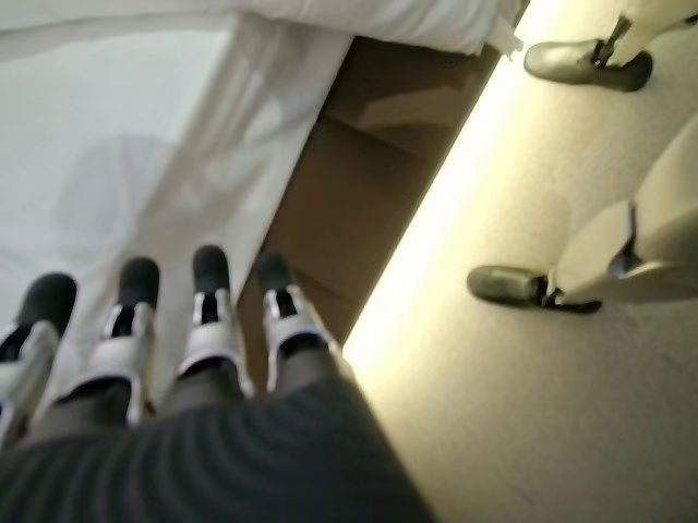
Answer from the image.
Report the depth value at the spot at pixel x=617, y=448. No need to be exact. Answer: Approx. 43cm
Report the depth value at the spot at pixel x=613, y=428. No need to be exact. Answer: Approx. 44cm
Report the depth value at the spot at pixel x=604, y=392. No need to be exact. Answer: Approx. 45cm
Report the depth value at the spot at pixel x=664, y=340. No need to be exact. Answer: Approx. 43cm
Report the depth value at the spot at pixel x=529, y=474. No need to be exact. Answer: Approx. 47cm
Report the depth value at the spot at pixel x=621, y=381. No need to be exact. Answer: Approx. 44cm
